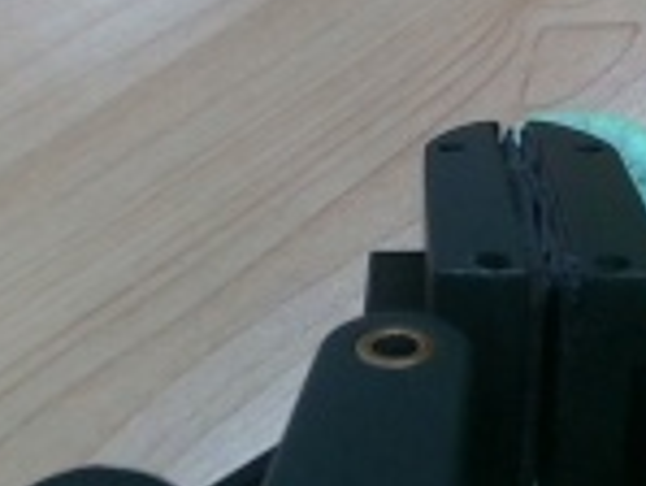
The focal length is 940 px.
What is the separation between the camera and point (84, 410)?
157mm

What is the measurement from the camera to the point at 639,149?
6.38 inches

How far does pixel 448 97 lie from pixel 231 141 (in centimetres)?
4.1

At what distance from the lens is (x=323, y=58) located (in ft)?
0.60

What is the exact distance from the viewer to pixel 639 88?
0.17 metres

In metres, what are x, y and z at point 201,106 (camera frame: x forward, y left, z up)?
(0.180, 0.022, 0.026)

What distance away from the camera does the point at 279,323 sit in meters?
0.16

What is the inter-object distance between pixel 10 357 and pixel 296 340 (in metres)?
0.05

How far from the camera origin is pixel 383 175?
0.17 metres

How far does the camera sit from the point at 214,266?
0.17 metres

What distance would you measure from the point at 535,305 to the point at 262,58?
110 mm

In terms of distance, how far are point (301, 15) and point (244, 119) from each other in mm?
26

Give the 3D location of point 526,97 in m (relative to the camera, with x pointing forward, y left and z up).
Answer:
(0.174, -0.039, 0.027)

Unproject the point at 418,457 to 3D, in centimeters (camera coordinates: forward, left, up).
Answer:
(6.6, -0.7, -1.5)

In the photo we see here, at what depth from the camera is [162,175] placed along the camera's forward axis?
0.17 meters

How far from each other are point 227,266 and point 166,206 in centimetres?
1.7

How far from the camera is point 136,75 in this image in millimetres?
185
